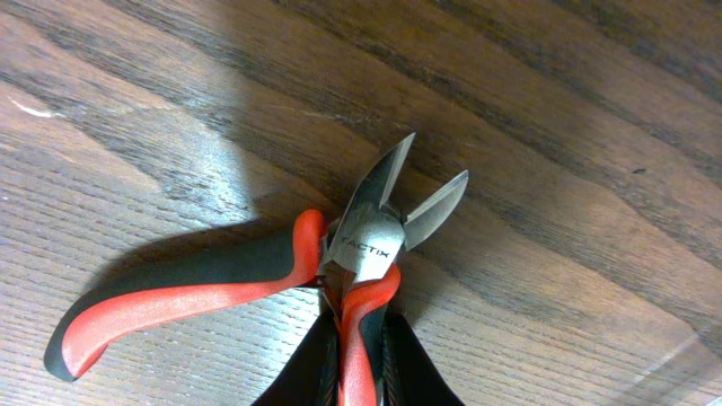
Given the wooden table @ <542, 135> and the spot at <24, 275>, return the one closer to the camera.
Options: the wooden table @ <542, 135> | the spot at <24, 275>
the wooden table @ <542, 135>
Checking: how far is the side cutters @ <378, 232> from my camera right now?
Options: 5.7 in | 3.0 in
3.0 in
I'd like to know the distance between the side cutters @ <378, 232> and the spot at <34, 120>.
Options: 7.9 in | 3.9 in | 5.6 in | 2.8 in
2.8 in
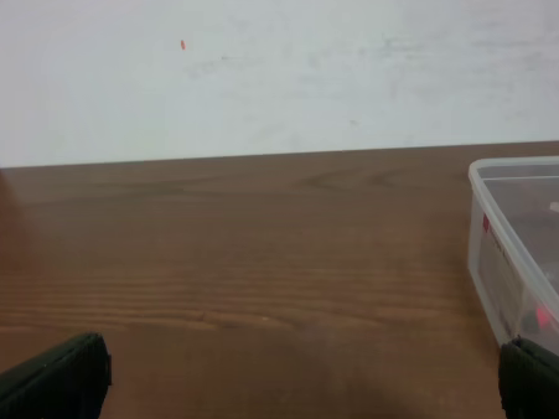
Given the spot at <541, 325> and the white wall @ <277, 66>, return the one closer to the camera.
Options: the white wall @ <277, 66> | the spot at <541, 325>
the spot at <541, 325>
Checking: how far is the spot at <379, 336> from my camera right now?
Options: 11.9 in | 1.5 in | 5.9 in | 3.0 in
11.9 in
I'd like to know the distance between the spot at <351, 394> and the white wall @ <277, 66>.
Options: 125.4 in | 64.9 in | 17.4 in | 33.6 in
17.4 in
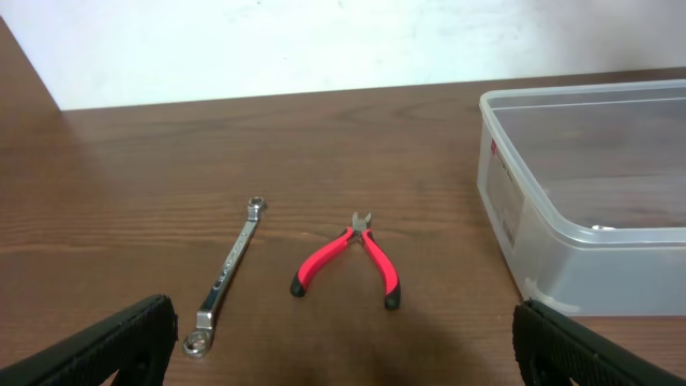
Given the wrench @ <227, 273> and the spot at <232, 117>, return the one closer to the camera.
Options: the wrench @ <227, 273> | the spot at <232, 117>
the wrench @ <227, 273>
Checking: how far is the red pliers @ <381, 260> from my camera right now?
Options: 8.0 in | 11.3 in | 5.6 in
11.3 in
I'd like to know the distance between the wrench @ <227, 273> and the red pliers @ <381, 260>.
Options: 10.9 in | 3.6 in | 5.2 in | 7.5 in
5.2 in
